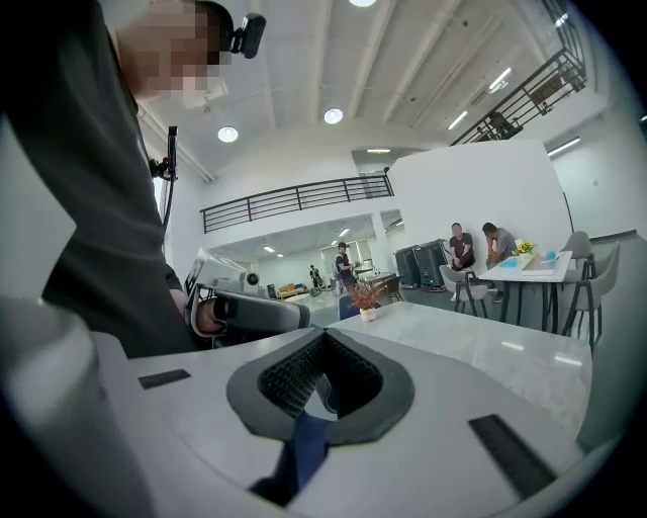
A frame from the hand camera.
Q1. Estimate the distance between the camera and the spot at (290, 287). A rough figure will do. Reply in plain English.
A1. Roughly 6.6 m from the viewpoint.

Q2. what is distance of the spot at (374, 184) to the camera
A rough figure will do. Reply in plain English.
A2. Approximately 4.9 m.

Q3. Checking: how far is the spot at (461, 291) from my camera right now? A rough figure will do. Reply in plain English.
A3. That's 1.3 m.

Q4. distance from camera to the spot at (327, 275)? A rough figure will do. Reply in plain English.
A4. About 6.8 m from the camera.

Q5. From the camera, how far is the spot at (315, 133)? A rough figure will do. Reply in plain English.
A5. I'd say 4.4 m.

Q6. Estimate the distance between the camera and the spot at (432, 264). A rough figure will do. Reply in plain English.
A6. 3.0 m, roughly.

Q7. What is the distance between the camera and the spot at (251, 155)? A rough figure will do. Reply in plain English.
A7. The camera is 4.3 m from the spot at (251, 155).

